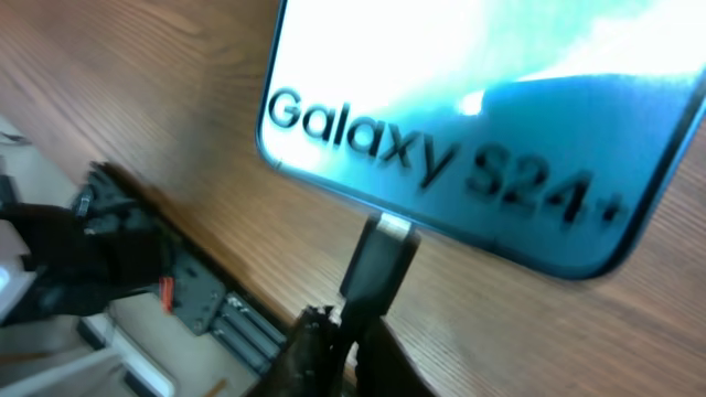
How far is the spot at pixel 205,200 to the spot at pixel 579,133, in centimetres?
About 39.1 cm.
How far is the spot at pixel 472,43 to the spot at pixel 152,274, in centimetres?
About 37.8 cm.
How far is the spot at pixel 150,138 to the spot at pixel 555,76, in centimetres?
About 45.9 cm.
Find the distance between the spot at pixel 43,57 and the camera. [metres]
About 0.497 m.
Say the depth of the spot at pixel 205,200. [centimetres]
About 39.5 cm.
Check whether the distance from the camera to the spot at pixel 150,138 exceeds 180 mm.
Yes.
